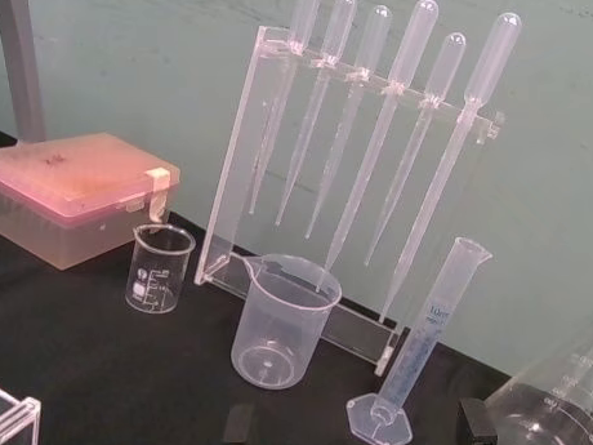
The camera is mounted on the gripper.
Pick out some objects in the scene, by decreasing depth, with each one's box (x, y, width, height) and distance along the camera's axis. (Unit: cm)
1. clear acrylic rack: [195, 13, 309, 362], 65.1 cm
2. clear acrylic holder: [195, 26, 309, 349], 40.6 cm
3. clear plastic beaker: [231, 254, 111, 136], 33.3 cm
4. clear plastic beaker: [125, 223, 71, 90], 31.8 cm
5. plastic transfer pipette: [306, 5, 86, 234], 30.1 cm
6. plastic transfer pipette: [365, 32, 100, 234], 30.0 cm
7. plastic transfer pipette: [380, 13, 142, 308], 29.1 cm

